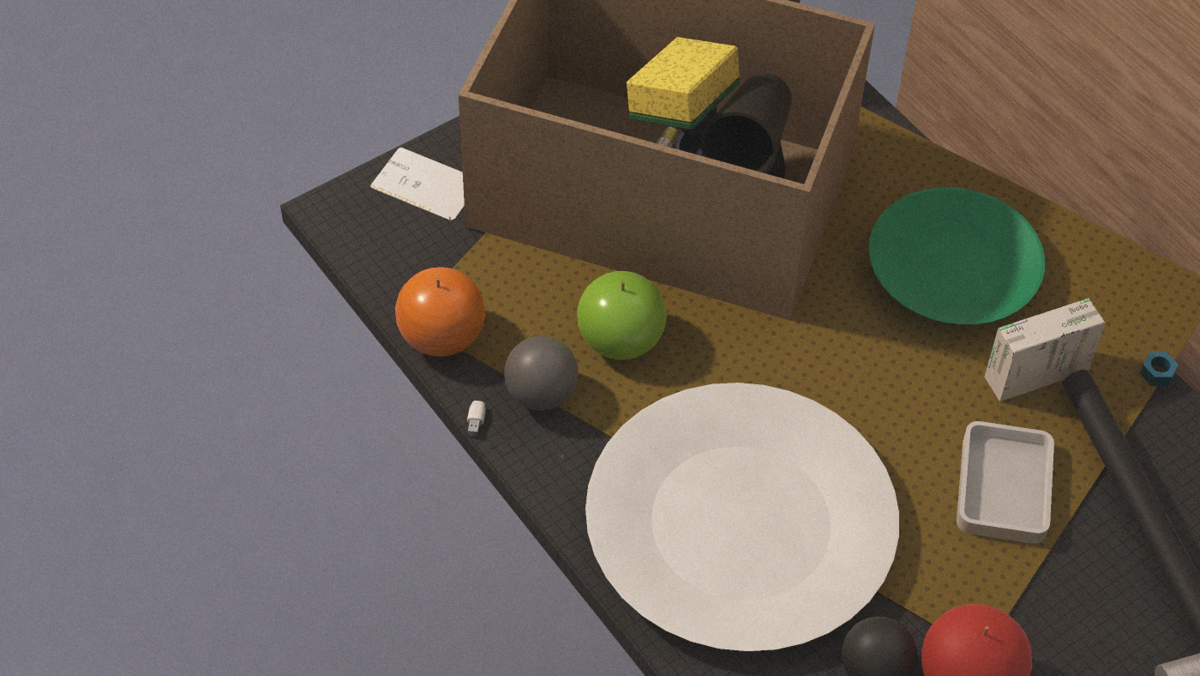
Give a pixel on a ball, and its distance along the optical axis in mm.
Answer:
(541, 372), 1707 mm

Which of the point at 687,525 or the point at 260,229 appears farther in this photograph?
the point at 260,229

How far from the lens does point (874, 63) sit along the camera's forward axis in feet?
9.982

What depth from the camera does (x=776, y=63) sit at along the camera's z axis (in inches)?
73.14

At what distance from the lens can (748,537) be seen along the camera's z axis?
1.678 metres

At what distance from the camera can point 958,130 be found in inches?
93.51

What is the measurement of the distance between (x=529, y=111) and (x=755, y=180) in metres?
0.195

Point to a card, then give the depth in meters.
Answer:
[423, 184], 1.899 meters

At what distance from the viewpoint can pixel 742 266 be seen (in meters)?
1.777

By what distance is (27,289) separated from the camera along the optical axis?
2.773 meters

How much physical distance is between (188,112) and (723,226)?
1414 mm

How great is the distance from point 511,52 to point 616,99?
163 mm

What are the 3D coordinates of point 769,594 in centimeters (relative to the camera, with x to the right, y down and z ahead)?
(13.2, 20.0, 164.8)

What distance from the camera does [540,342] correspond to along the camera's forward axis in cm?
172.0

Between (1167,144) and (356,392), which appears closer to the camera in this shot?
(1167,144)

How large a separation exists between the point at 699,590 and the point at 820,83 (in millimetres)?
485

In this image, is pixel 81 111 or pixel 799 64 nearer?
pixel 799 64

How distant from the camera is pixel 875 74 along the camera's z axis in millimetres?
3029

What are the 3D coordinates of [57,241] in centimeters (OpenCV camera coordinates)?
(-72.5, -12.9, 282.2)
